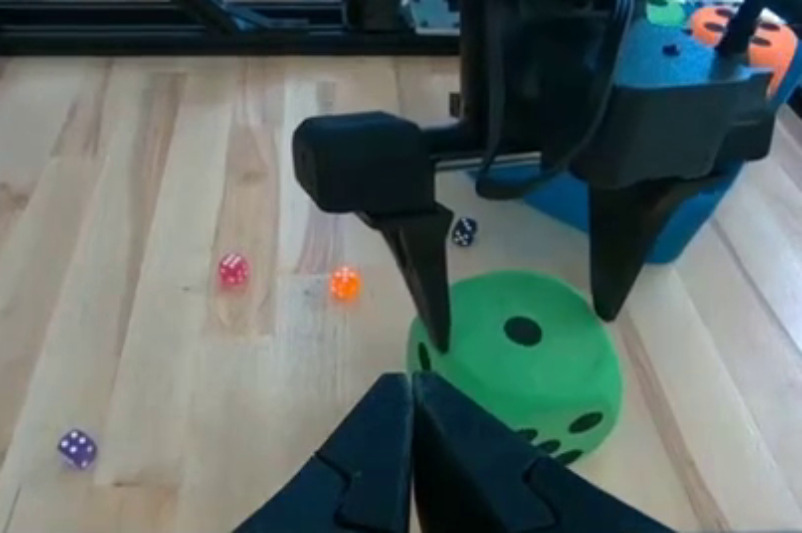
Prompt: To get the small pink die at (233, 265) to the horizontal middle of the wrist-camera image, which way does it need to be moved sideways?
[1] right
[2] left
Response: 1

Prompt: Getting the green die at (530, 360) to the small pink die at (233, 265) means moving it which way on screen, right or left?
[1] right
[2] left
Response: 2

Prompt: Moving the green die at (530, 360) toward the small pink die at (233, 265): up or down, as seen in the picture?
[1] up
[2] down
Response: 1

